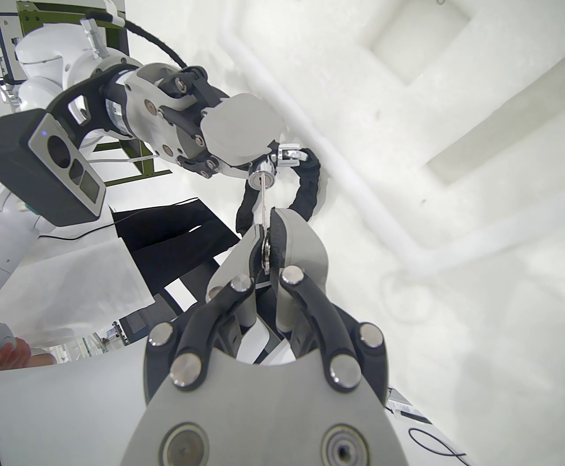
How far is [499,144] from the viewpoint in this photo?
11.3 cm

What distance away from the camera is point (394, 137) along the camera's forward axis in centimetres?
14.9

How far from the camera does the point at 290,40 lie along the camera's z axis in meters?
0.170

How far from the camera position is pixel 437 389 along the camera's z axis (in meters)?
0.239

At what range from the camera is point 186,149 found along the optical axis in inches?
6.40

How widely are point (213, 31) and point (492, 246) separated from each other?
0.359m

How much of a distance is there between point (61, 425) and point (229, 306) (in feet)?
1.181

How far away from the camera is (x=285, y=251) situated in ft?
0.338

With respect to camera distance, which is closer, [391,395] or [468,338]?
[468,338]

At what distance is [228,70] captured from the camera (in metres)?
0.265

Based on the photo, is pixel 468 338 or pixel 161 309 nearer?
pixel 468 338

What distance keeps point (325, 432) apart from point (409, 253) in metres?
0.158

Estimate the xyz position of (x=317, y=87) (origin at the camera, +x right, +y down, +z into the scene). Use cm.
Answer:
(3.6, -11.3, 17.1)

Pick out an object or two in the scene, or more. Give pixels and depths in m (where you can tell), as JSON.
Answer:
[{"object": "silver key", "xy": [263, 201]}, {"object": "lock", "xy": [261, 174], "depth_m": 0.150}]

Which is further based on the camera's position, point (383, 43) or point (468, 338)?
point (468, 338)

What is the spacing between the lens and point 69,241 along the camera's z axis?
1.704 ft

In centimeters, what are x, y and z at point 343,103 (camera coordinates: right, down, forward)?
(5.4, -9.5, 16.3)

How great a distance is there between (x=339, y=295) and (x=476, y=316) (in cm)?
15.1
